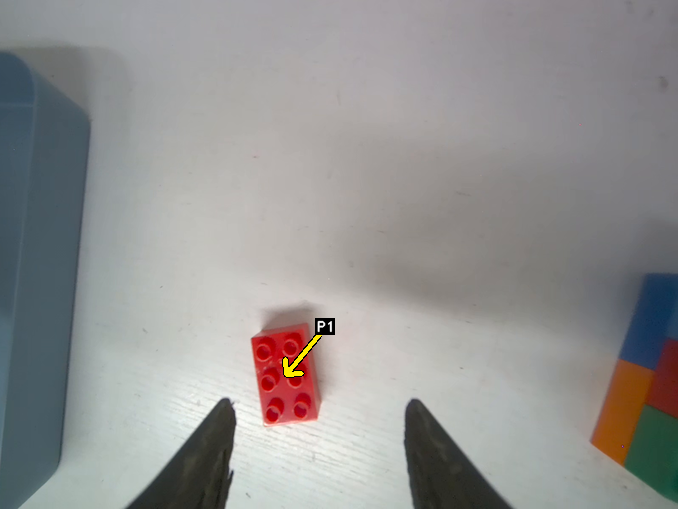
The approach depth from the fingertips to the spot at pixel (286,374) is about 54 mm.
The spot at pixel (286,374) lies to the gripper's left.
